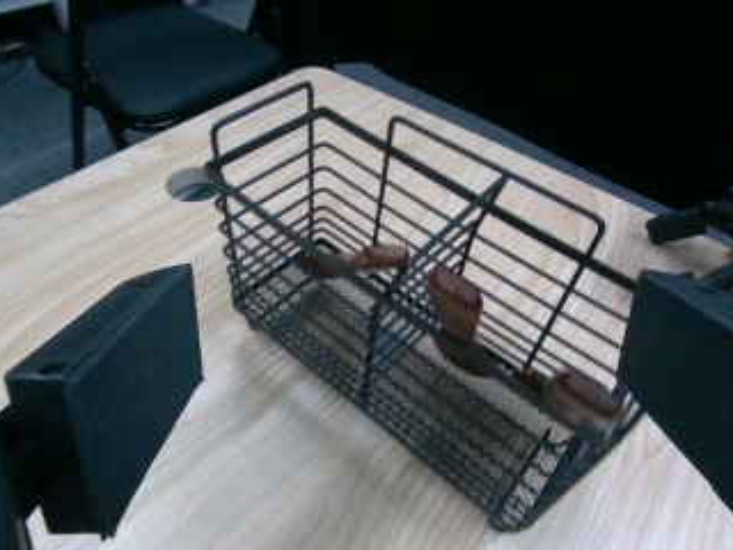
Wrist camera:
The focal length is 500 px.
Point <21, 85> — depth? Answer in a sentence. The camera is 155.5 centimeters from point <21, 85>.
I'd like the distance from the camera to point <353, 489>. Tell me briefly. 26.2 centimeters or so.
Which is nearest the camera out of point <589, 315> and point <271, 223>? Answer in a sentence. It's point <271, 223>.
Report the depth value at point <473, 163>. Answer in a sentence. I'd say 47.9 centimeters.
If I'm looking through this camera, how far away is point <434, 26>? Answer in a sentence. It's about 132.0 centimeters away.
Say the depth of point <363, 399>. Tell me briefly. Depth: 28.4 centimeters.
